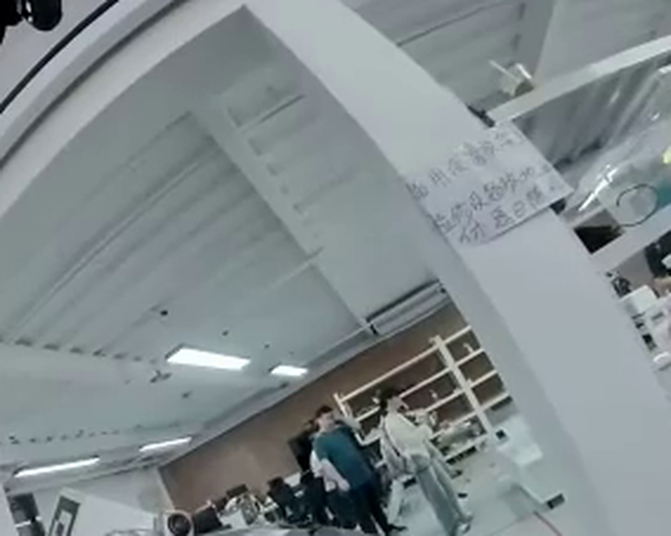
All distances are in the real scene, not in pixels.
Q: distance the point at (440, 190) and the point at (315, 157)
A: 1.76 meters.
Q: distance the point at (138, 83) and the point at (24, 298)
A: 1.60 meters.
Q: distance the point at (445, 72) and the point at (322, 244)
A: 1.60 meters.
